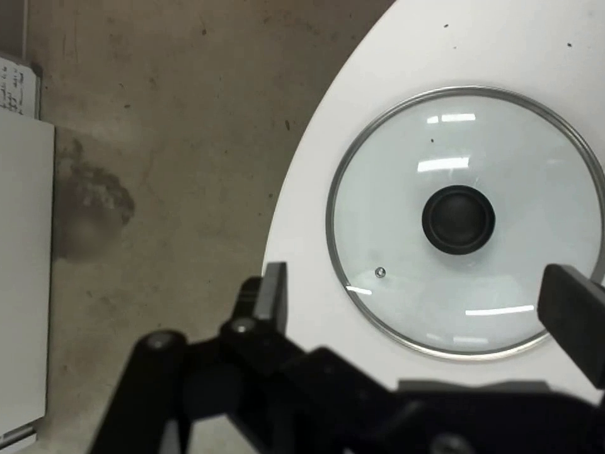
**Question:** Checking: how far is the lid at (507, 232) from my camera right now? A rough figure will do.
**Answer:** 41 centimeters

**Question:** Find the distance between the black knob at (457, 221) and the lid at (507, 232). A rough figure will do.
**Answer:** 7 centimeters

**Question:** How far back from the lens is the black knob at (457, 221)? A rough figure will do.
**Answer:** 38 centimeters

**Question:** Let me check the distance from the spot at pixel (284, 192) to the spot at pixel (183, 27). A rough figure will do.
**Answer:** 115 centimeters

